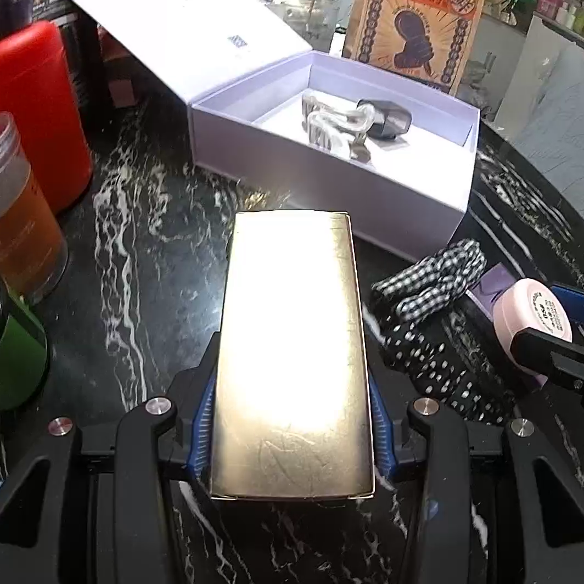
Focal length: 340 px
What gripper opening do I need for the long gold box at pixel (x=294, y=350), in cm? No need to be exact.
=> 4cm
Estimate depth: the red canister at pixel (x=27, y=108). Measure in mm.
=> 161mm
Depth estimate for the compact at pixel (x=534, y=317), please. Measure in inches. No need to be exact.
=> 5in
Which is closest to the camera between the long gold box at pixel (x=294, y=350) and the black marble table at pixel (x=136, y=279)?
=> the long gold box
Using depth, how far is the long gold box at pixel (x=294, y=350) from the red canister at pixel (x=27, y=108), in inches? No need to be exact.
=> 9in
